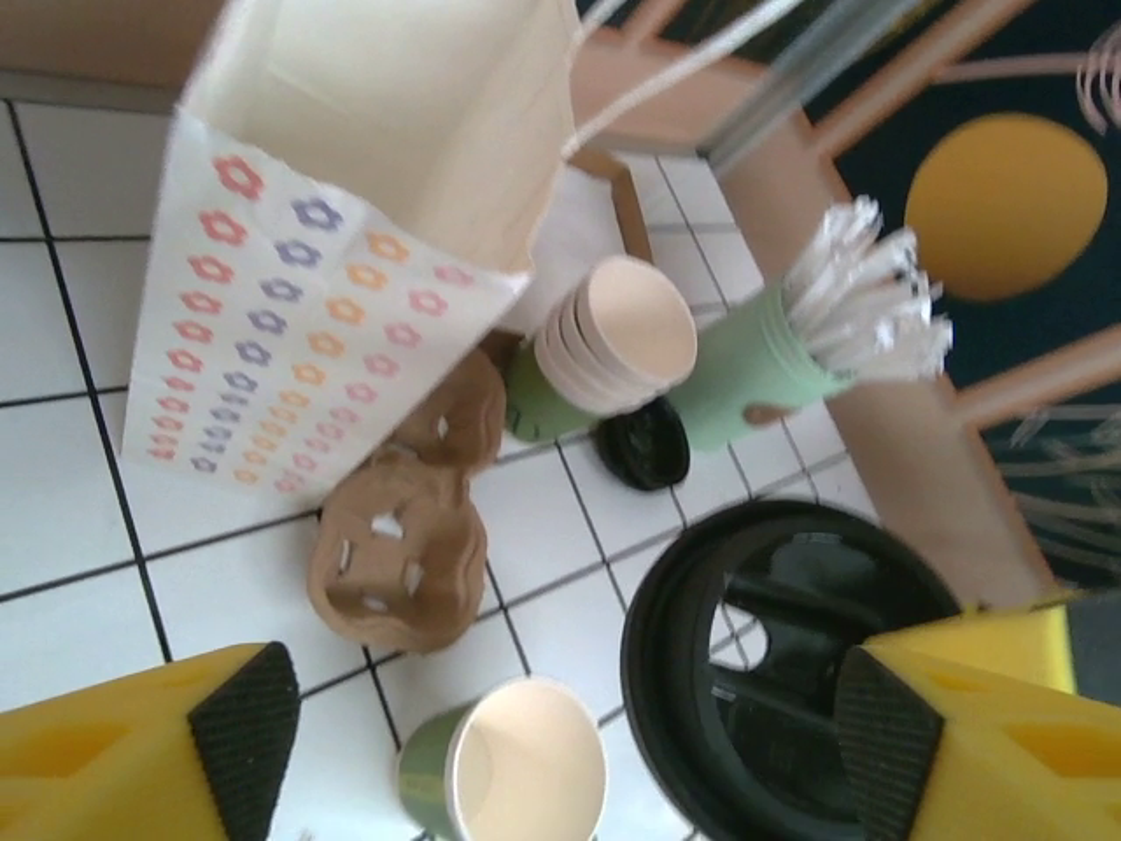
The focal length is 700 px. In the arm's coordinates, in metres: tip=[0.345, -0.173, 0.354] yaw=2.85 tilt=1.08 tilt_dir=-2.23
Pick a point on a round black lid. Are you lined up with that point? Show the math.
Round black lid: at (789, 666)
Going straight down, the gripper lands at: (183, 765)
Error right in the picture ≈ 0.086 m
Error up in the picture ≈ 0.014 m
Picture right, in the arm's axes = (cos(yaw), sin(yaw)) = (cos(2.85), sin(2.85)) = (-0.958, 0.287)
Picture up, in the arm's axes = (-sin(yaw), cos(yaw)) = (-0.287, -0.958)
Move = error right × picture right + error up × picture up = 0.086 × (-0.958, 0.287) + 0.014 × (-0.287, -0.958) = (-0.086, 0.011) m
Goal = tip + move = (0.345, -0.173) + (-0.086, 0.011) = (0.259, -0.162) m
Distance to move = √((-0.086)² + 0.011²) = 0.087 m
Lined up (within 0.02 m)? 0.087 ≥ 0.02, so no
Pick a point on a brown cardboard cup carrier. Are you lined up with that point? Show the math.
Brown cardboard cup carrier: at (407, 528)
Going straight down, the gripper lands at: (183, 765)
Error right in the picture ≈ 0.100 m
Error up in the picture ≈ 0.144 m
Picture right, in the arm's axes = (cos(yaw), sin(yaw)) = (cos(2.85), sin(2.85)) = (-0.958, 0.287)
Picture up, in the arm's axes = (-sin(yaw), cos(yaw)) = (-0.287, -0.958)
Move = error right × picture right + error up × picture up = 0.100 × (-0.958, 0.287) + 0.144 × (-0.287, -0.958) = (-0.137, -0.109) m
Goal = tip + move = (0.345, -0.173) + (-0.137, -0.109) = (0.208, -0.282) m
Distance to move = √((-0.137)² + (-0.109)²) = 0.175 m
Lined up (within 0.02 m)? 0.175 ≥ 0.02, so no
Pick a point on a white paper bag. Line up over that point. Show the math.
White paper bag: at (335, 263)
Going straight down, the gripper lands at: (183, 765)
Error right in the picture ≈ -0.020 m (measured in the arm's xy plane; from this camera angle, the point appears right of the landing spot)
Error up in the picture ≈ 0.141 m
Picture right, in the arm's axes = (cos(yaw), sin(yaw)) = (cos(2.85), sin(2.85)) = (-0.958, 0.287)
Picture up, in the arm's axes = (-sin(yaw), cos(yaw)) = (-0.287, -0.958)
Move = error right × picture right + error up × picture up = -0.020 × (-0.958, 0.287) + 0.141 × (-0.287, -0.958) = (-0.021, -0.141) m
Goal = tip + move = (0.345, -0.173) + (-0.021, -0.141) = (0.324, -0.314) m
Distance to move = √((-0.021)² + (-0.141)²) = 0.143 m
Already lined up (within 0.02 m)? 0.143 ≥ 0.02, so no
